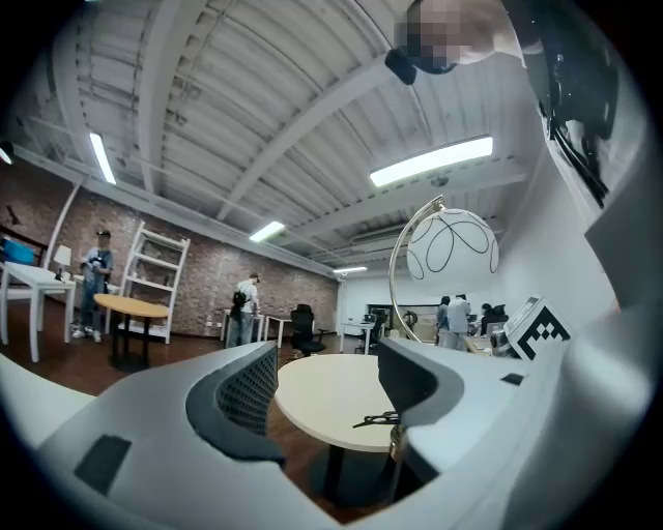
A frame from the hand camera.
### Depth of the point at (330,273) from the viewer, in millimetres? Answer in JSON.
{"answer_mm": 6233}

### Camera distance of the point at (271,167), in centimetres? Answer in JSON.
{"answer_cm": 208.4}

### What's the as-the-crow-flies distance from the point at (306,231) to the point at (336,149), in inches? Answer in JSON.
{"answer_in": 83.0}

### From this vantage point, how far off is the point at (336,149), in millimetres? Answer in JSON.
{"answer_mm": 1770}

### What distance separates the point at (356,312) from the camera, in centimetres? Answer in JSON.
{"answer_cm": 611.0}

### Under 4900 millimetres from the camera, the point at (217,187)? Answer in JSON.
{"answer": true}

